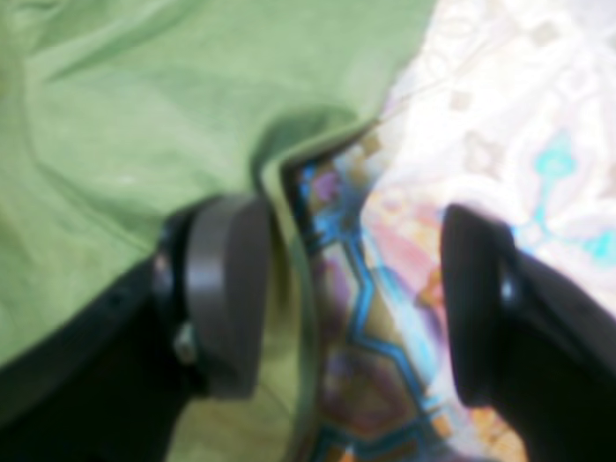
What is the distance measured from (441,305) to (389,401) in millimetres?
36

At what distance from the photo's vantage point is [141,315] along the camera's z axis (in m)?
0.08

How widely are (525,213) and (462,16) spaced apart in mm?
73

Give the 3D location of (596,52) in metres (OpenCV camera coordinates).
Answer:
(0.091, -0.056, 0.147)

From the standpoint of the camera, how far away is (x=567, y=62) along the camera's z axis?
150mm

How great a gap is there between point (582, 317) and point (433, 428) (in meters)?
0.09

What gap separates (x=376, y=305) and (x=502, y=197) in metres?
0.05

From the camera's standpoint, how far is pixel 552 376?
0.07m

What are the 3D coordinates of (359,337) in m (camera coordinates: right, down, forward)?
(0.018, 0.036, 0.161)

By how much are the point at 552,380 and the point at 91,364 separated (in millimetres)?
66

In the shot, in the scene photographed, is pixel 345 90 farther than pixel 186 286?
Yes

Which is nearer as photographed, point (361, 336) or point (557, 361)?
point (557, 361)

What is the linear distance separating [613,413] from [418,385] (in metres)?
0.10

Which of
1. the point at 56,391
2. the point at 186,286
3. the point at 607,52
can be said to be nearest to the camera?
the point at 56,391

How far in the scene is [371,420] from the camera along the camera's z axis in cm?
15.5

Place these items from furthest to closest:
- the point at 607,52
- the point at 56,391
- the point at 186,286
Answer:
the point at 607,52 > the point at 186,286 > the point at 56,391

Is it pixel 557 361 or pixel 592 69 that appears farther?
pixel 592 69

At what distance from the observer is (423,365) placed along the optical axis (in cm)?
15.1

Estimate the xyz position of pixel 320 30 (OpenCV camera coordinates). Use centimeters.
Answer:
(0.5, -6.8, 16.8)

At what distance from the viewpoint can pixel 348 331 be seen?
6.37 inches

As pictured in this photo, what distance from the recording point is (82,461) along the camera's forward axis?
0.217ft

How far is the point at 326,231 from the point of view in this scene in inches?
6.15

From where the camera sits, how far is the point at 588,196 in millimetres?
139
